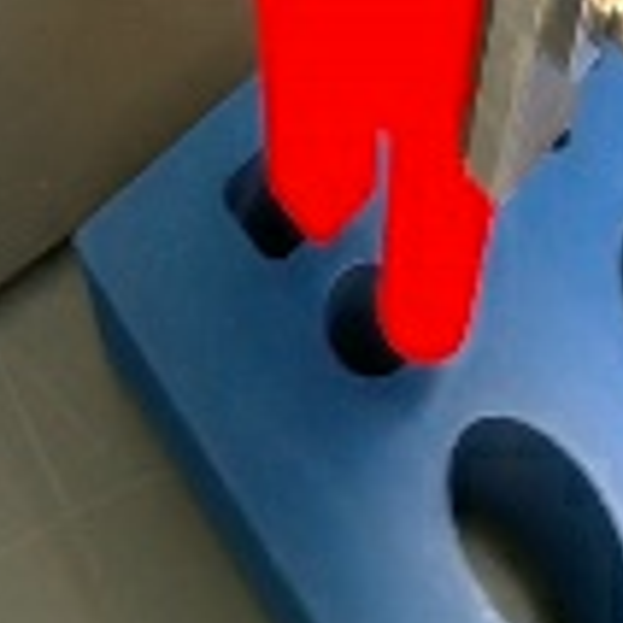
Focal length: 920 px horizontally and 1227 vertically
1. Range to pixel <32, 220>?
Maybe 26.3 cm.
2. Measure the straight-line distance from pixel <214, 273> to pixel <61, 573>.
That's roughly 7.4 cm.
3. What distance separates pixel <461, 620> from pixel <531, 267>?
roughly 6.6 cm
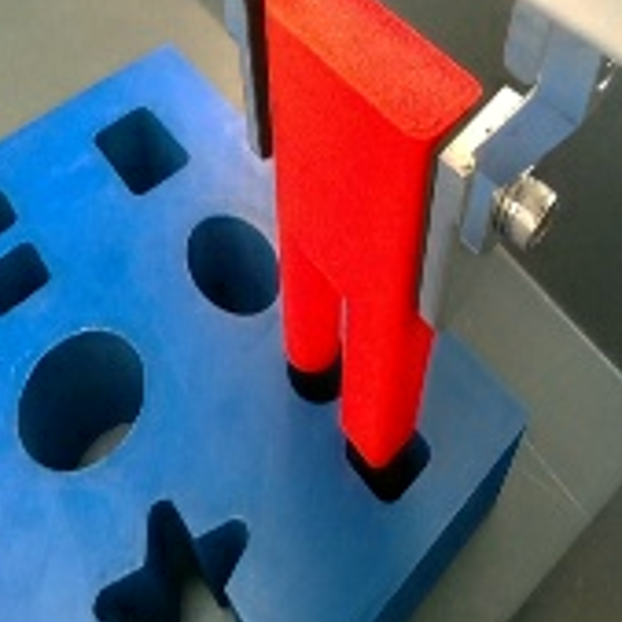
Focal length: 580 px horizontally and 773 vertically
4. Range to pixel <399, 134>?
Maybe 10.4 cm.
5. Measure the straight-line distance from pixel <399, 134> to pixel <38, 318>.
That's roughly 16.4 cm.
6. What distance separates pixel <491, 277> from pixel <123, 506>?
roughly 19.0 cm
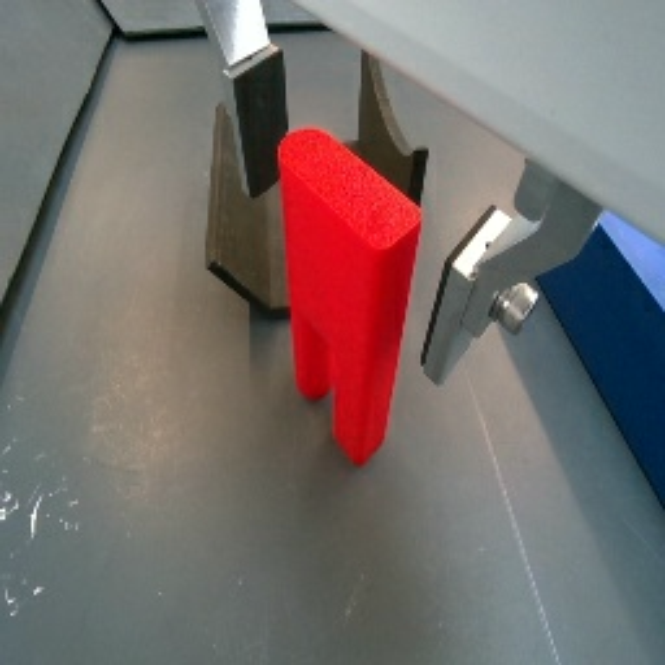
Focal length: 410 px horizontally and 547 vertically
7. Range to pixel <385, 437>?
Maybe 19.3 cm.
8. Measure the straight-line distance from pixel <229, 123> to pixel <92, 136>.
That's roughly 13.4 cm.
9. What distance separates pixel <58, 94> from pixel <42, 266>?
roughly 13.0 cm
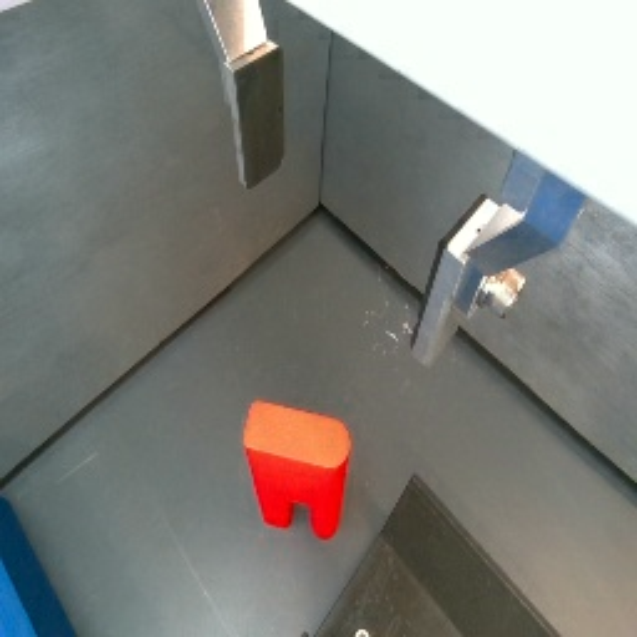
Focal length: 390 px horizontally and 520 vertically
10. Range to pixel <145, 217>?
Maybe 30.5 cm.
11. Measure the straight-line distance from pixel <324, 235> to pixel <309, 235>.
That's roughly 1.5 cm.
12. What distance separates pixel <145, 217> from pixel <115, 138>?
roughly 4.8 cm
